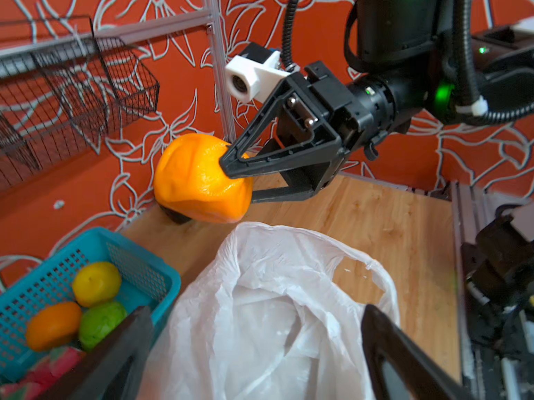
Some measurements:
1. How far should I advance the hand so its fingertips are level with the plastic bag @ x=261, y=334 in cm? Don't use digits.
Nineteen centimetres.
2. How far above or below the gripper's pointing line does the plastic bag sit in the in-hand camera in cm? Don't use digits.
Thirty-one centimetres down.
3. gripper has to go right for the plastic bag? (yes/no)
Yes.
